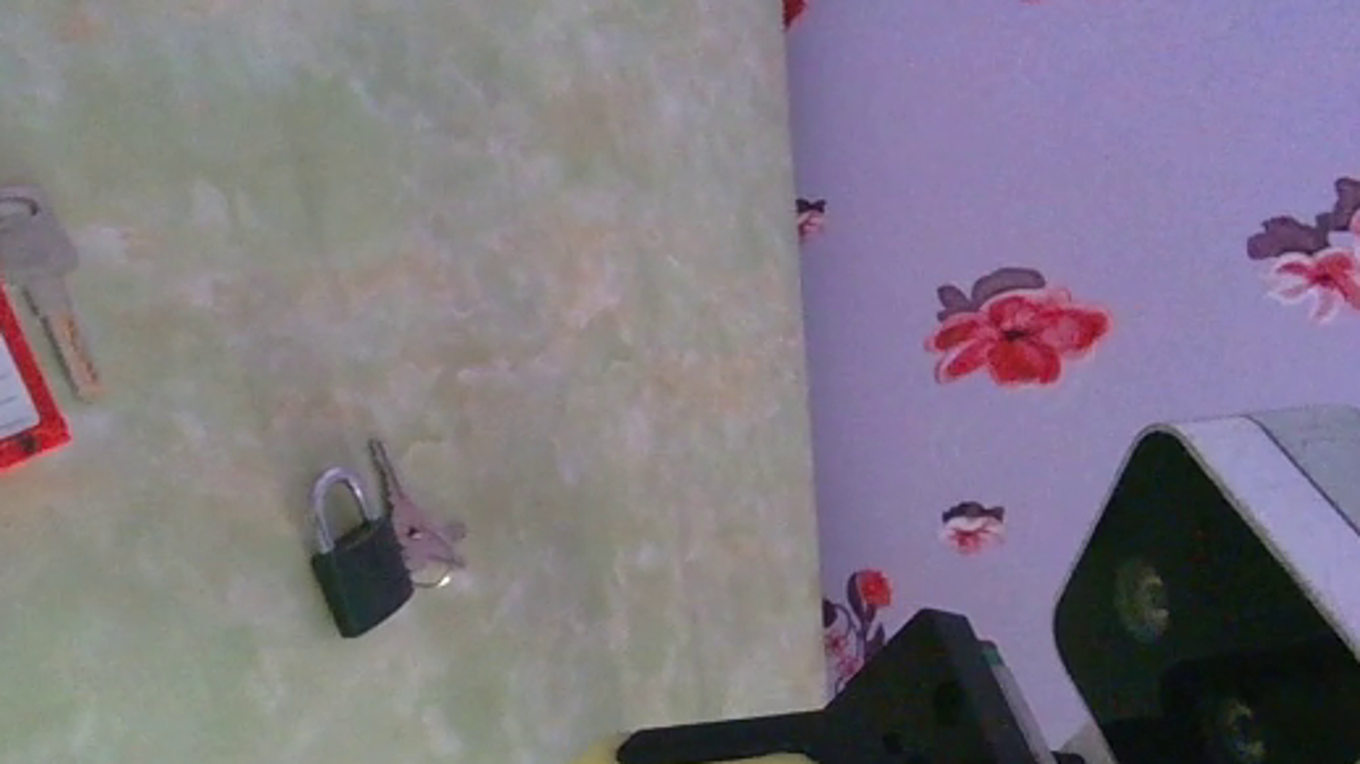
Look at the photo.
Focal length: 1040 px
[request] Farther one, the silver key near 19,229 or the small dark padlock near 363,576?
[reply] The small dark padlock
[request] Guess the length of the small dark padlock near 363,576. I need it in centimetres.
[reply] Roughly 5.0 cm
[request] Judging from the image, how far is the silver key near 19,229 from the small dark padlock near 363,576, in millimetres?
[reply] Roughly 137 mm
